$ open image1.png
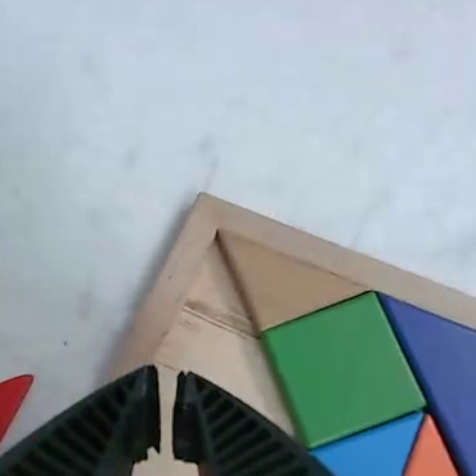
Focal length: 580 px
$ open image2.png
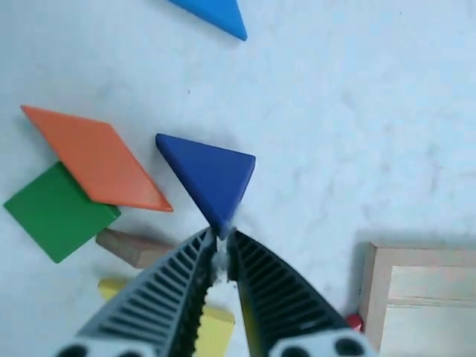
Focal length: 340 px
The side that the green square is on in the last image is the left.
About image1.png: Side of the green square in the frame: right.
